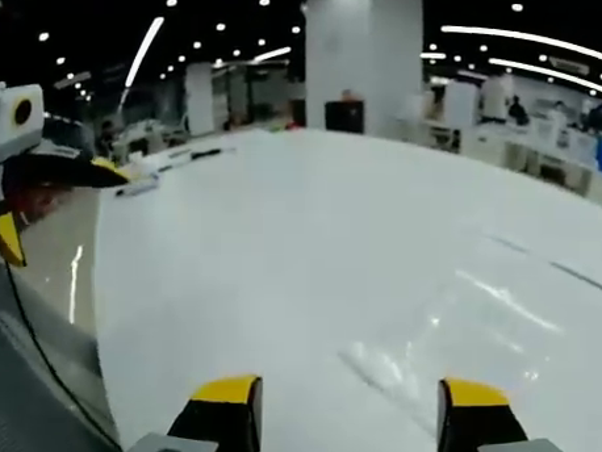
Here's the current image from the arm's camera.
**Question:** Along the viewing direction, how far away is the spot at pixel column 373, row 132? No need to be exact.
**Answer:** The depth is 269 centimeters.

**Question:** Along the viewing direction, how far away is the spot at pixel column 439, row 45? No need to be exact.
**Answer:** The depth is 419 centimeters.

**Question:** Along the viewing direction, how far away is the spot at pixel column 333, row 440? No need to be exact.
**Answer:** The depth is 16 centimeters.

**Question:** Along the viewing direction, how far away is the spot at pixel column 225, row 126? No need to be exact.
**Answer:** The depth is 550 centimeters.

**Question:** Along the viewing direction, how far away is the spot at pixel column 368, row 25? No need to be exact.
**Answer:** The depth is 216 centimeters.

